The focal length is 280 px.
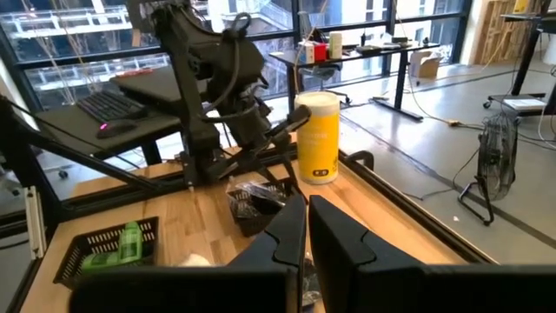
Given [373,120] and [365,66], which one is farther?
[365,66]

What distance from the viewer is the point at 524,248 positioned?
4.995ft

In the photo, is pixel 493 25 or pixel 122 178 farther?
pixel 493 25

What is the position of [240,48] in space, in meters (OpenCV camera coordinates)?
(-0.060, -0.150, 0.388)

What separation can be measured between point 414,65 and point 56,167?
4686 mm

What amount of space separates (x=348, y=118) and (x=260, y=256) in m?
3.414

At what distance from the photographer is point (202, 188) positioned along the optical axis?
744 mm

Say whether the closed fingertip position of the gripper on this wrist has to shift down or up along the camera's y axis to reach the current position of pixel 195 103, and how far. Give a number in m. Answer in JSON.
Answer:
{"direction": "up", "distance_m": 0.144}

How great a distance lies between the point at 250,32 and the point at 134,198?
3.317 metres

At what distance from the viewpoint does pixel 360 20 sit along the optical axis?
393.3 cm

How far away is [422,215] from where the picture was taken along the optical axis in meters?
0.579

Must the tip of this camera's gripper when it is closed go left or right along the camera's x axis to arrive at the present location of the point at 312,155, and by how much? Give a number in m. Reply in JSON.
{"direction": "right", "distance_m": 0.059}

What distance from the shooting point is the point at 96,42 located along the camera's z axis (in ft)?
9.923

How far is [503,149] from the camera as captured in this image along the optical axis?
1686 millimetres

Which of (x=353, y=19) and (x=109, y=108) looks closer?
(x=109, y=108)

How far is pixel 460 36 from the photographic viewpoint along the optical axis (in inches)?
188.80

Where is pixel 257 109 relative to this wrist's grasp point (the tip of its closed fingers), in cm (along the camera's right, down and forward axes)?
(-4.9, -8.7, 30.5)

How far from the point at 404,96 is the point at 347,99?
765 mm

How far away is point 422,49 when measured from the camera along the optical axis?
270.9 cm

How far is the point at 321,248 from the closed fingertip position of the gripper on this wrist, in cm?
2.7

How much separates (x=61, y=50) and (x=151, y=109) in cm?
278.5

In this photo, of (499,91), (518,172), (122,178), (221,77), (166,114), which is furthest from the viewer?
(499,91)

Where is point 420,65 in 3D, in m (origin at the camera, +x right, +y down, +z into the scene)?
(2.091, -1.389, 4.262)

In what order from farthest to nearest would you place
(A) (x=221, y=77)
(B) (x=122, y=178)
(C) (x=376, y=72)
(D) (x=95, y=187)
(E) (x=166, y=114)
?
(C) (x=376, y=72), (E) (x=166, y=114), (D) (x=95, y=187), (B) (x=122, y=178), (A) (x=221, y=77)

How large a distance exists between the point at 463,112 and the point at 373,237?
12.327ft

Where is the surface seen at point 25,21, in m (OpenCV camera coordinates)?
(-2.568, -1.347, 2.778)

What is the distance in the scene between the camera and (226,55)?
0.394 m
